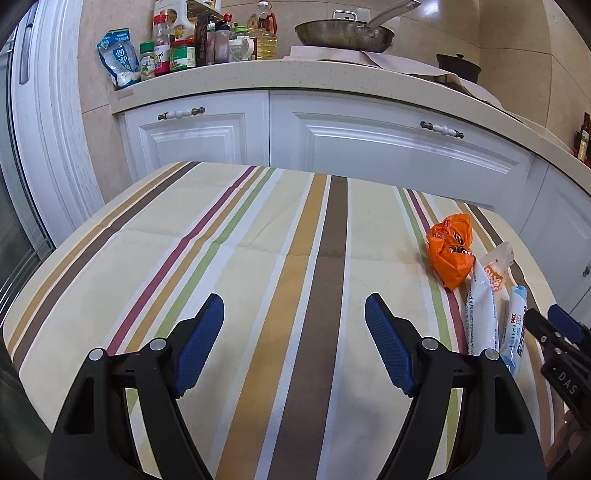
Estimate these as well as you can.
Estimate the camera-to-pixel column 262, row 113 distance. Roughly 17 inches
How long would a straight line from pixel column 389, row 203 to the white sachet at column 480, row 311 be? Roughly 9 inches
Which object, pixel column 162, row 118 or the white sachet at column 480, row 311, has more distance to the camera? Pixel column 162, row 118
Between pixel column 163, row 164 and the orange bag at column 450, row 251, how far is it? Roughly 24 inches
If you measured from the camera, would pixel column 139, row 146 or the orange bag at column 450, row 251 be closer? The orange bag at column 450, row 251
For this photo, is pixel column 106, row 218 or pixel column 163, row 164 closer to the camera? Pixel column 106, row 218
